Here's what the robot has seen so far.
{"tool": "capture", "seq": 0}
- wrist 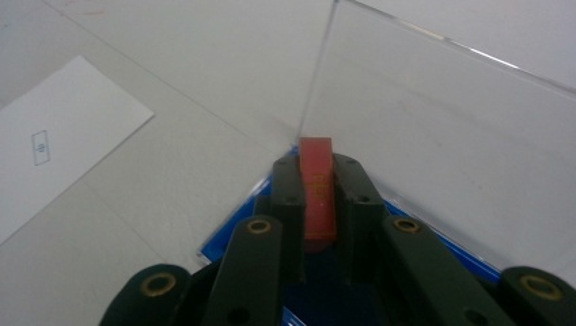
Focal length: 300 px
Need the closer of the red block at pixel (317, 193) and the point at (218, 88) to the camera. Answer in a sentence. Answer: The red block at pixel (317, 193) is closest.
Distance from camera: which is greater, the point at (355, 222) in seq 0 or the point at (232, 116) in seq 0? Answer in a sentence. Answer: The point at (232, 116) in seq 0 is the more distant one.
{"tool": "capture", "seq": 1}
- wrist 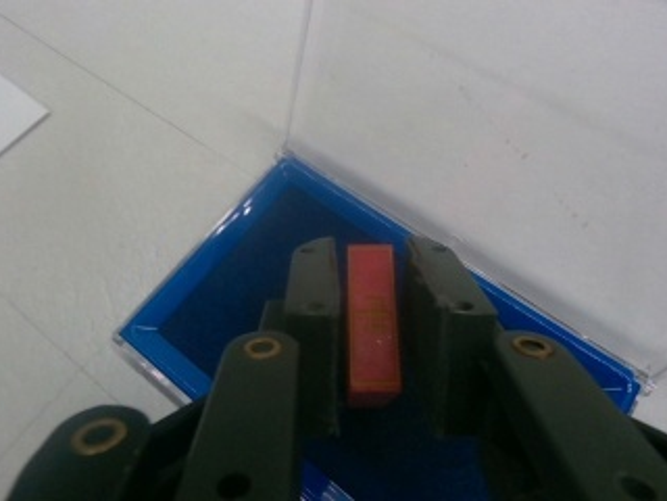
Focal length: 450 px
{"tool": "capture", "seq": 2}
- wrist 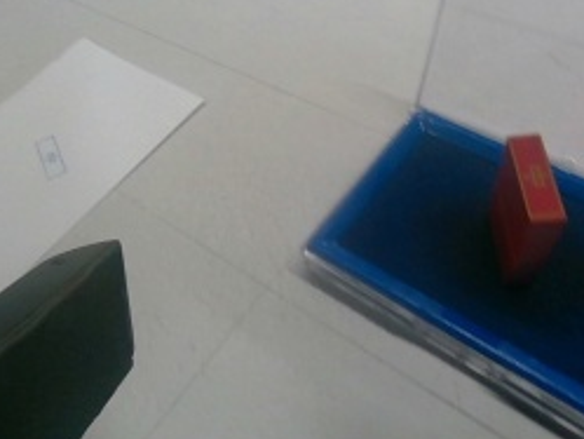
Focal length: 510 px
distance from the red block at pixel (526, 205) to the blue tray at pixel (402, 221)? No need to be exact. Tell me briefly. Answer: Approximately 57 mm.
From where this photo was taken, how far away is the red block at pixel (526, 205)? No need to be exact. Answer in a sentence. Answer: The camera is 144 mm from the red block at pixel (526, 205).
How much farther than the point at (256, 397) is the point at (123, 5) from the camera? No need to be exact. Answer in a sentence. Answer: I'd say 150 mm.
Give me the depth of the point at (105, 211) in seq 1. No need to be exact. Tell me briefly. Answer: Depth: 175 mm.
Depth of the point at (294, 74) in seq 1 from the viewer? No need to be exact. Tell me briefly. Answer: Around 200 mm.
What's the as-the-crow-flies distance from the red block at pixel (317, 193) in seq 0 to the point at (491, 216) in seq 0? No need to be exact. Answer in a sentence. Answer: They're about 133 mm apart.
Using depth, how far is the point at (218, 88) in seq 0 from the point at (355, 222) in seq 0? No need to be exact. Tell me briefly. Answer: Straight line: 182 mm.
